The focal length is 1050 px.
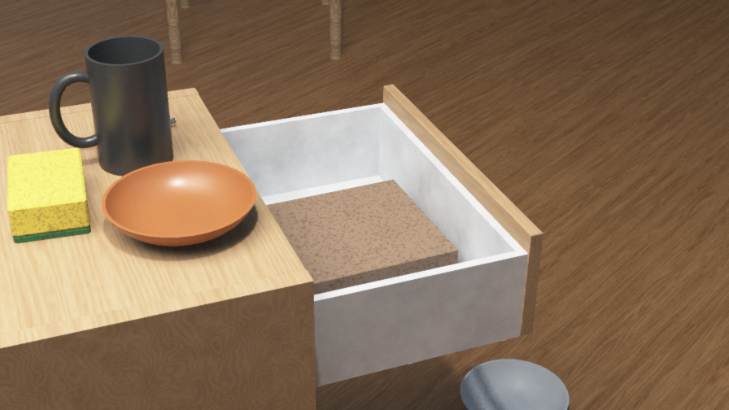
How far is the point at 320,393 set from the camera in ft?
4.890

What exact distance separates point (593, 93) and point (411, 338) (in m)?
1.590

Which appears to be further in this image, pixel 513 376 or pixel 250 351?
pixel 513 376

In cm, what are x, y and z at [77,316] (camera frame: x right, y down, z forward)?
(-20.8, 8.1, 76.2)

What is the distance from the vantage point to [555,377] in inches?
57.80

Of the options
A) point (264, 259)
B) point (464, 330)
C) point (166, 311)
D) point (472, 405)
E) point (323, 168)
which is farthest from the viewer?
point (472, 405)

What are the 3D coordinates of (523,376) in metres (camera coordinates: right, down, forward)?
(0.226, 0.243, 1.495)

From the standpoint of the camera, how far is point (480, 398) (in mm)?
1471

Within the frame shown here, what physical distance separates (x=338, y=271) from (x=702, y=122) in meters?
1.505

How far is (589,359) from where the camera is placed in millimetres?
1560

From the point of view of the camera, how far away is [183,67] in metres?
2.484

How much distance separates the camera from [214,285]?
79.7 centimetres

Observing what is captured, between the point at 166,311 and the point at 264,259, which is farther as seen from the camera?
the point at 264,259

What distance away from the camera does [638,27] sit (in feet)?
8.969

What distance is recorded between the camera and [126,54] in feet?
3.116

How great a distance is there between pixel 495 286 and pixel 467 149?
1240 mm

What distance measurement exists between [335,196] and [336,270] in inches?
5.34
